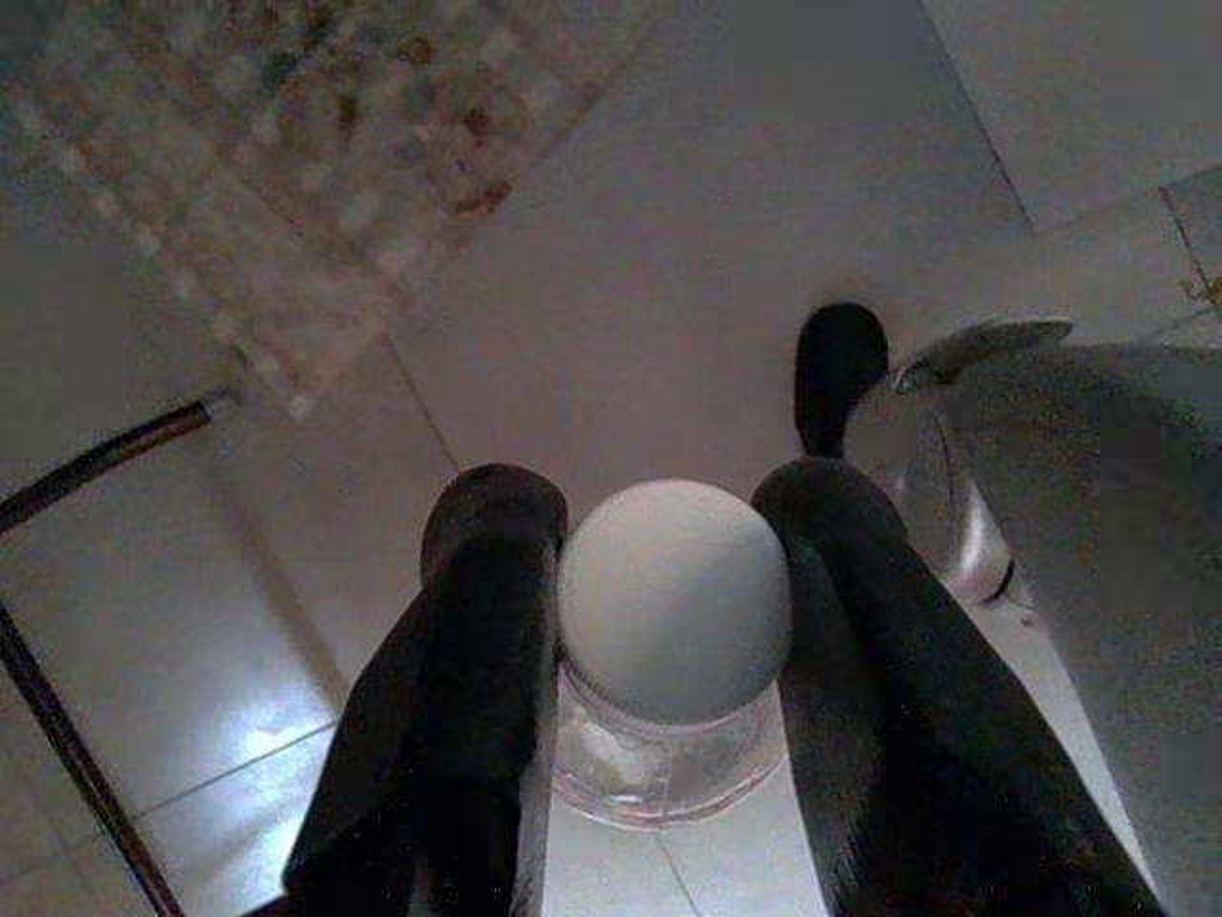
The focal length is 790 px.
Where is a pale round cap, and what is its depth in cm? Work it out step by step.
Pixel: (673, 572)
Opposite edges: (674, 480), (674, 723)
Apparent size = 723 - 480 = 243 px
Real size ≈ 2.5 cm
Depth = focal length * real size / apparent size = 790 * 2.5 / 243 = 8.1 cm
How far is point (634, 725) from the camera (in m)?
0.081
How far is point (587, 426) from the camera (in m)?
0.660
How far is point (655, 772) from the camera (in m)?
0.100
